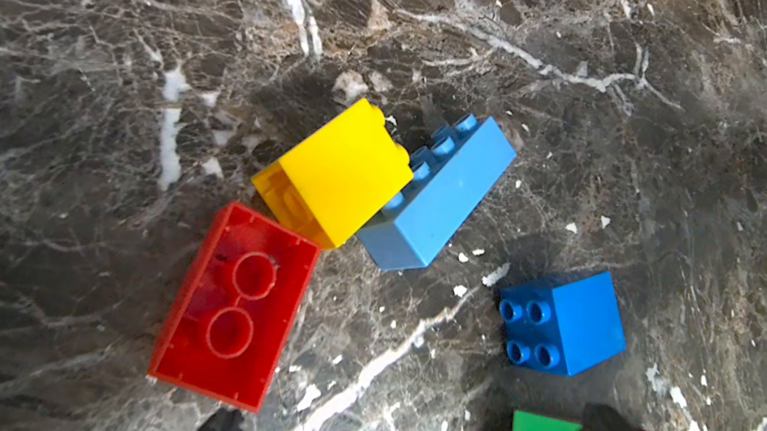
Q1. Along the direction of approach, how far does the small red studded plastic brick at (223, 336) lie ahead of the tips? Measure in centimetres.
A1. 4.2 cm.

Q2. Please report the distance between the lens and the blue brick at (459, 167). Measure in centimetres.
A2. 18.7 cm.

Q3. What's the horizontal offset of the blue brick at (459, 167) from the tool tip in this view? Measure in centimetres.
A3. Right 2.0 cm.

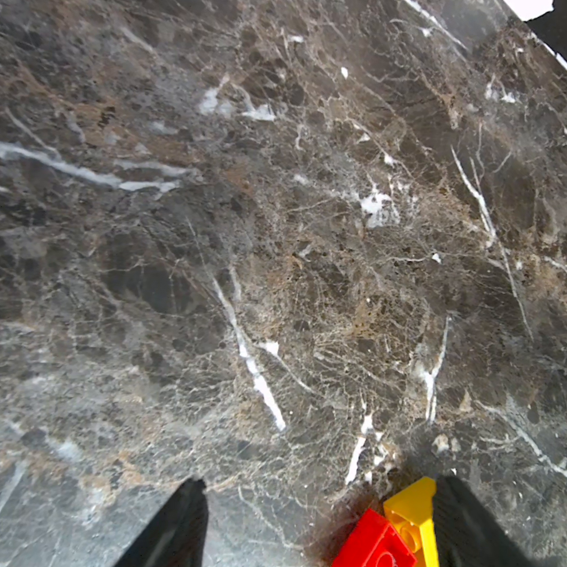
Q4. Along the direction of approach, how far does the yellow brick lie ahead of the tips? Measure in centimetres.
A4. 8.5 cm.

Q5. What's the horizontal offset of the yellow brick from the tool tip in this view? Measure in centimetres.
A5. Right 5.7 cm.

